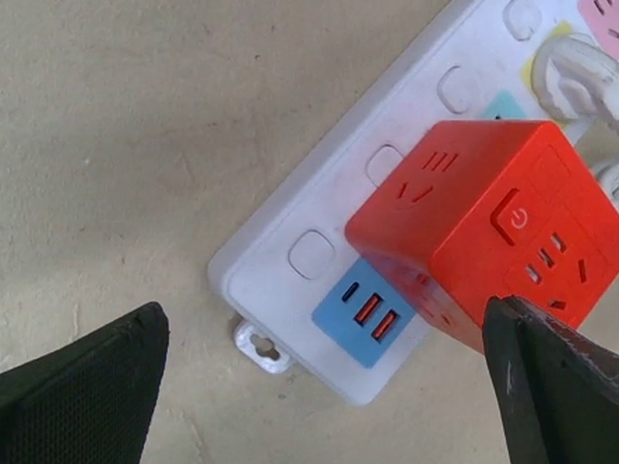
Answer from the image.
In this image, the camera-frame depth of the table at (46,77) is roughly 8.0 inches.
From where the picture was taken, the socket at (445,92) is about 8.6 inches away.
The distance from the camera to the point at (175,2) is 8.3 inches.
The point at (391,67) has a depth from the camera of 9.2 inches.
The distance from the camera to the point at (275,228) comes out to 8.1 inches.
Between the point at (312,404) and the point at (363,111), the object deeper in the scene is the point at (312,404).
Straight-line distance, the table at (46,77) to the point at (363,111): 4.2 inches.
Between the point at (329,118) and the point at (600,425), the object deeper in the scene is the point at (329,118).
